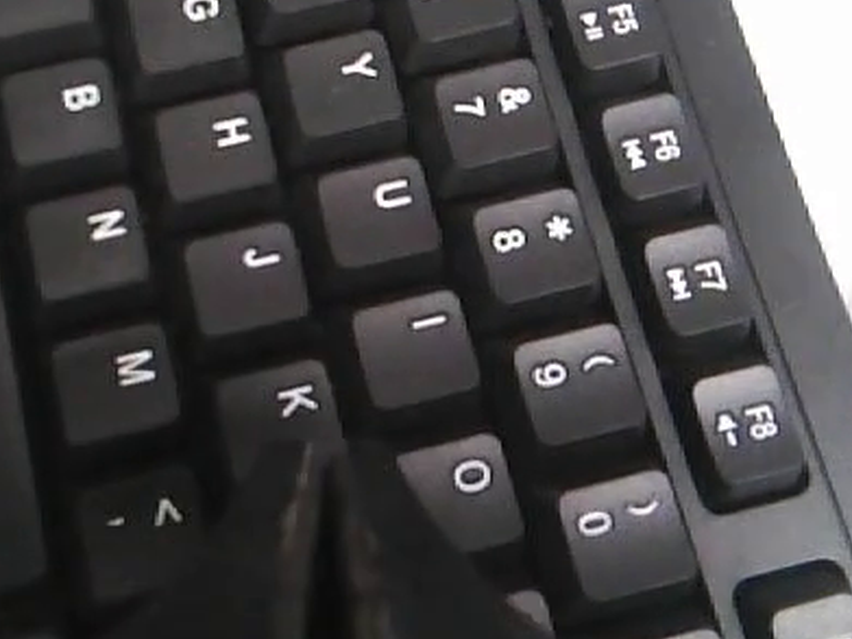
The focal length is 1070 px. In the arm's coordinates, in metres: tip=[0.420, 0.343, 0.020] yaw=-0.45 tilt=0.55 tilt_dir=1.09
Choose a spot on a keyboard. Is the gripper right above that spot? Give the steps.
Keyboard: at (247, 121)
Where the gripper would land: (320, 565)
Offset right in the image ≈ -0.011 m
Offset up in the image ≈ 0.058 m
Image right, in the arm's axes = (cos(yaw), sin(yaw)) = (cos(-0.45), sin(-0.45)) = (0.900, -0.435)
Image up, in the arm's axes = (-sin(yaw), cos(yaw)) = (0.435, 0.900)
Move = offset right × image right + offset up × image up = -0.011 × (0.900, -0.435) + 0.058 × (0.435, 0.900) = (0.015, 0.057) m
Target = tip + move = (0.420, 0.343) + (0.015, 0.057) = (0.435, 0.400) m
Length of the move = √(0.015² + 0.057²) = 0.059 m
Lined up (within 0.02 m)? 0.059 ≥ 0.02, so no
